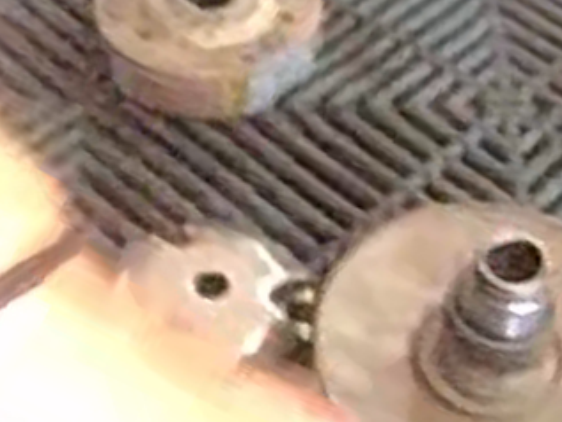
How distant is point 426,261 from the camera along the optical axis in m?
0.577

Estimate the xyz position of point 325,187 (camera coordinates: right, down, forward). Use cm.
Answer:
(2.0, -1.1, 65.2)

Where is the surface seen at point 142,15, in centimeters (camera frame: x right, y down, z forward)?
(-6.4, -9.2, 67.4)

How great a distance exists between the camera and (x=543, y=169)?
658mm

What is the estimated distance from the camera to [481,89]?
698 millimetres

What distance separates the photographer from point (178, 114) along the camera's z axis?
26.62 inches

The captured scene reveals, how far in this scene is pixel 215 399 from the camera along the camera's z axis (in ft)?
1.089

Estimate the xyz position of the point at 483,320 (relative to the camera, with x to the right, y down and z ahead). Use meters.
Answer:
(0.074, 0.040, 0.518)

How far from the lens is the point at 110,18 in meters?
0.678

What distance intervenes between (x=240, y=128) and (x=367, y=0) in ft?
0.368

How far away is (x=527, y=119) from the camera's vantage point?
0.680m

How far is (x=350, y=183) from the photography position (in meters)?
0.653

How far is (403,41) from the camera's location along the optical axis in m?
0.719
